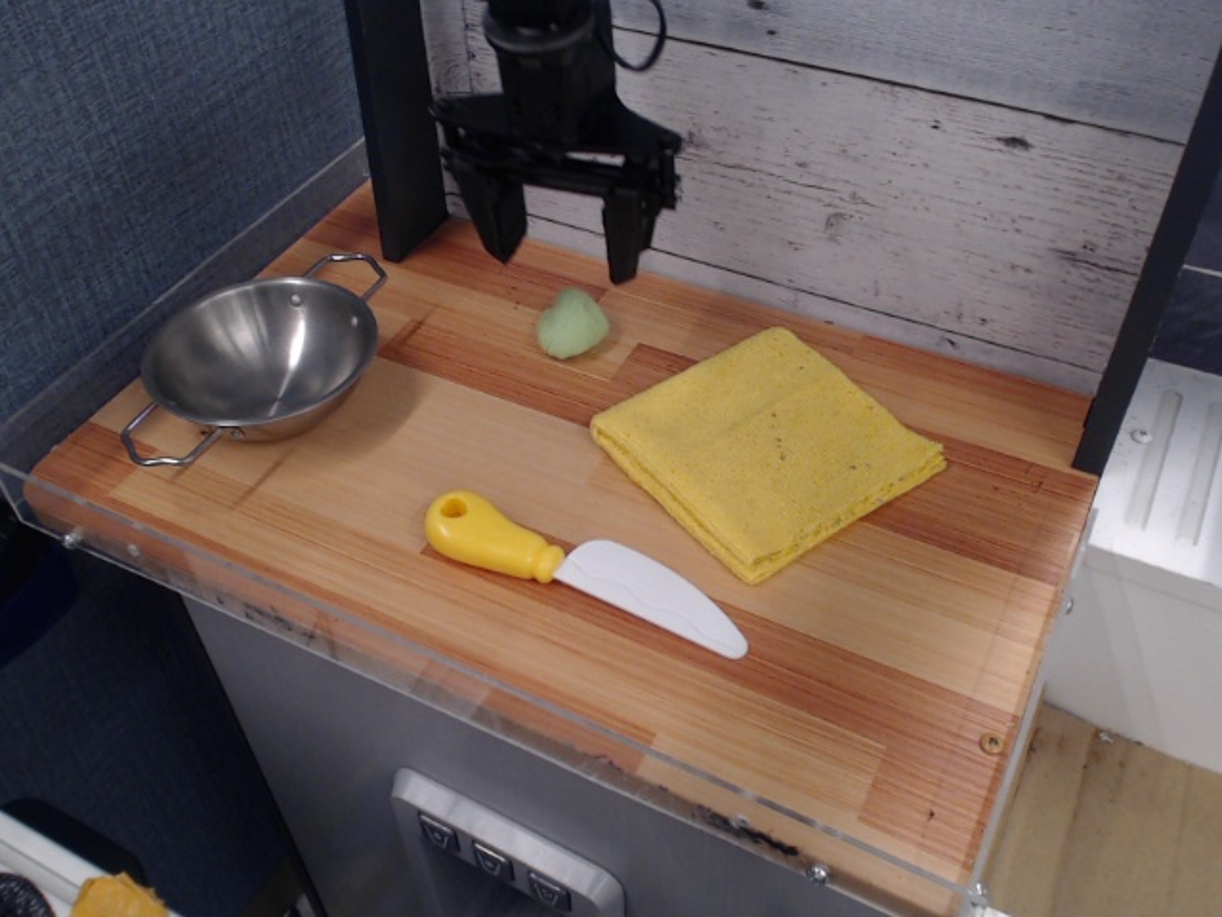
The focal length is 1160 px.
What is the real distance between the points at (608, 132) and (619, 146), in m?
0.009
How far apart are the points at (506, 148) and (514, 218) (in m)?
0.039
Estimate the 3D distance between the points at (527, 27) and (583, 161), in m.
0.069
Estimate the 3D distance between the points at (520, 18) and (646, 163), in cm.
7.5
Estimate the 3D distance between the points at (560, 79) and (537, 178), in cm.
5.7
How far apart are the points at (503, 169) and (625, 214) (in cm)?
5.6
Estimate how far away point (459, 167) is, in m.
0.461
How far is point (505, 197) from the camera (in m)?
0.486
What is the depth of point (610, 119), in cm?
44.7
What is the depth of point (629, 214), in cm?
44.9
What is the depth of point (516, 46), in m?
0.402
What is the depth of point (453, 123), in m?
0.454
